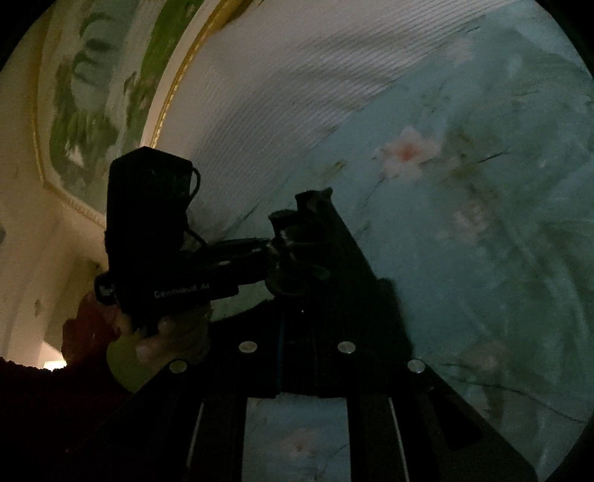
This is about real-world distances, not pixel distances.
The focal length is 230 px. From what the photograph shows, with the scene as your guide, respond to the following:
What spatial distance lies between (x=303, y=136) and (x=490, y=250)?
0.40 meters

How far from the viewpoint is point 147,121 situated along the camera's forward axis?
627 mm

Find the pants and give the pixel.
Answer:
(316, 223)

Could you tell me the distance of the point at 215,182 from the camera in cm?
56.3

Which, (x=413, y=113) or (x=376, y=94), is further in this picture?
(x=376, y=94)

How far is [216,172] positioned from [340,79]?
369 mm

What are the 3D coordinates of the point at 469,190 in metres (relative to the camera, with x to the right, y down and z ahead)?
(0.193, -0.061, 0.195)

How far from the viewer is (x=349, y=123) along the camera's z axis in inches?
15.41

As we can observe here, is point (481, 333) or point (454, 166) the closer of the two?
point (481, 333)

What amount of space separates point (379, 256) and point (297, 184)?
10.21 inches

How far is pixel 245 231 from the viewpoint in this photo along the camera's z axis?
59.6cm

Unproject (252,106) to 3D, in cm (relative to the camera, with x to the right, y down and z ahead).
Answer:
(-8.8, -28.5, 40.1)

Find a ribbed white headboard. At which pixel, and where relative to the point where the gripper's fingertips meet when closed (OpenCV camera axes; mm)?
[278,93], offset (-33, -336, 248)

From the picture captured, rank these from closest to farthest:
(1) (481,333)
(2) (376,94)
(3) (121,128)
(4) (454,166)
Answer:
1. (1) (481,333)
2. (4) (454,166)
3. (2) (376,94)
4. (3) (121,128)

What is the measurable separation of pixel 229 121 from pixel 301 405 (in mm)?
535

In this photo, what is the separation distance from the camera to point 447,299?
0.588 feet

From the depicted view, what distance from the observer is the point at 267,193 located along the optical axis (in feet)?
1.82

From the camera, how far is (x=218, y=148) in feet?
1.58

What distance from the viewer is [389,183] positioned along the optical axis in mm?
292
